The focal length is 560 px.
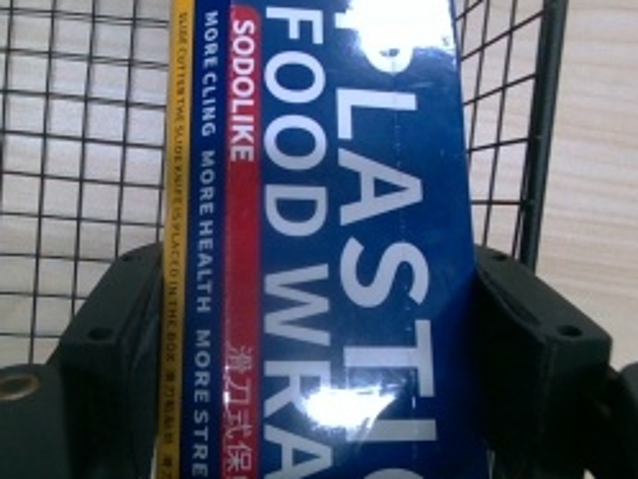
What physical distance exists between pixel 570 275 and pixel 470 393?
0.474 feet

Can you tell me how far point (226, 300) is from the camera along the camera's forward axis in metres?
0.08

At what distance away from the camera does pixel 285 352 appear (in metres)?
0.08

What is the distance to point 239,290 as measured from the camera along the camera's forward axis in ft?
0.27

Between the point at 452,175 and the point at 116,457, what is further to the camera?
the point at 452,175

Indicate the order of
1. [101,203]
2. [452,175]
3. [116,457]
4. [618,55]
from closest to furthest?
1. [116,457]
2. [452,175]
3. [101,203]
4. [618,55]

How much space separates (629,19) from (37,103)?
0.21m

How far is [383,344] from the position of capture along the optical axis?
0.278 feet

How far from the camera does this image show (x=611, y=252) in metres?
0.22

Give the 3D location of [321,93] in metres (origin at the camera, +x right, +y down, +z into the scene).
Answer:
(0.000, -0.023, 0.090)

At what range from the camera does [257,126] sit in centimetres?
8.7

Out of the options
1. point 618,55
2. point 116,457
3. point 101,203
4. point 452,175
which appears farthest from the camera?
point 618,55

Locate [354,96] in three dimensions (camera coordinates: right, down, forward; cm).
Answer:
(0.5, -2.3, 9.1)

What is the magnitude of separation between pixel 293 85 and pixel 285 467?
58mm

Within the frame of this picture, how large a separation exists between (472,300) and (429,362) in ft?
0.04

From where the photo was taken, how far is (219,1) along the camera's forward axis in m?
0.09

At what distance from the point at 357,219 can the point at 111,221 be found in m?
0.12

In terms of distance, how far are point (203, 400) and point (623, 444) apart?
0.05m

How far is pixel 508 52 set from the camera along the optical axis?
195 mm

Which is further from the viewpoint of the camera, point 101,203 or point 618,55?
point 618,55

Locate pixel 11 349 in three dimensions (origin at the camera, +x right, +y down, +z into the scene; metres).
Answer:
(-0.101, 0.036, 0.172)

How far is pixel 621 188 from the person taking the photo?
21.5 centimetres
